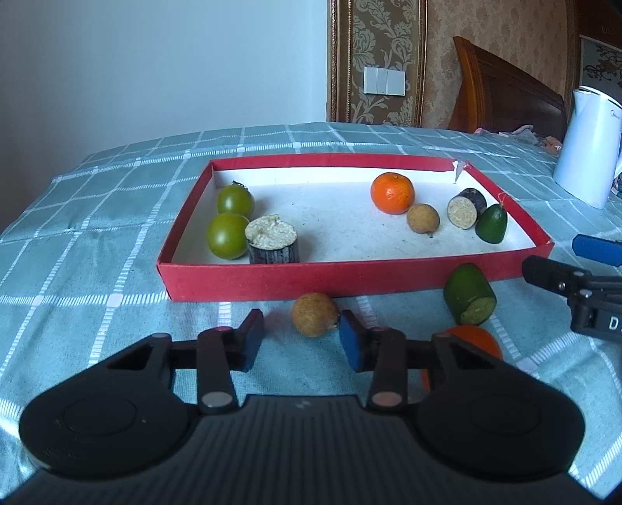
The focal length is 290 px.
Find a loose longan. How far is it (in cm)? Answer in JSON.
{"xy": [314, 315], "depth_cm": 15.2}
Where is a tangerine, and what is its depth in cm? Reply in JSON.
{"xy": [393, 192], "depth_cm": 25.4}
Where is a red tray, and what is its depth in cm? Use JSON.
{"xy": [350, 276], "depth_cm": 17.0}
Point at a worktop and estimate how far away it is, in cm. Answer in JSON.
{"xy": [97, 249], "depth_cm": 22.6}
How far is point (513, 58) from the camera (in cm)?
103.8
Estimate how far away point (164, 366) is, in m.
0.075
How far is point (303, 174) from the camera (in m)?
0.320
